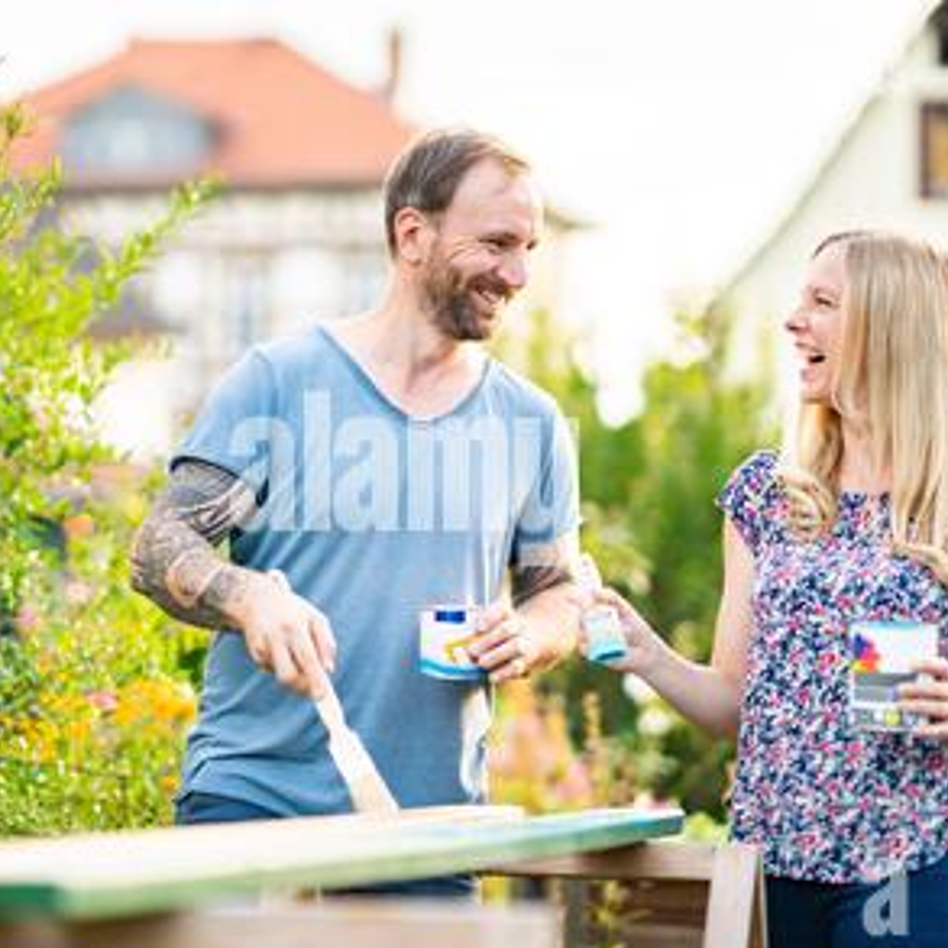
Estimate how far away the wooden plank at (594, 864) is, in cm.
412.9
